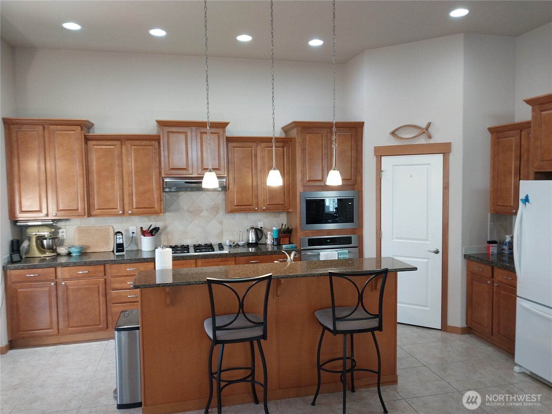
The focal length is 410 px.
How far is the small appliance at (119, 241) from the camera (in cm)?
497.3
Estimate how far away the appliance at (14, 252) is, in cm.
450.5
